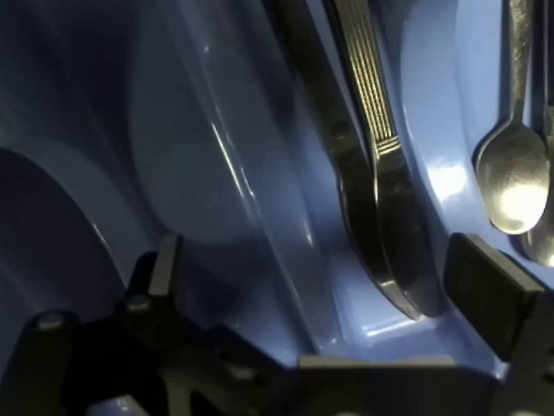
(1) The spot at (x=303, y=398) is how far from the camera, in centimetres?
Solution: 8.0 cm or so.
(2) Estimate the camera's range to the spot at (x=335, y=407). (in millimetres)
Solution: The camera is 77 mm from the spot at (x=335, y=407).
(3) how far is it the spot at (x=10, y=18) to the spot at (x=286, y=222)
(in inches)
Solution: It comes to 5.1 in.
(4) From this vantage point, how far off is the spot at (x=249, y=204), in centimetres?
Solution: The spot at (x=249, y=204) sits about 20.8 cm away.
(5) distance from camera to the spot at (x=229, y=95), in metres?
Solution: It's 0.165 m away.
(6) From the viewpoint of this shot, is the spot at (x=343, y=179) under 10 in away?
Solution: Yes
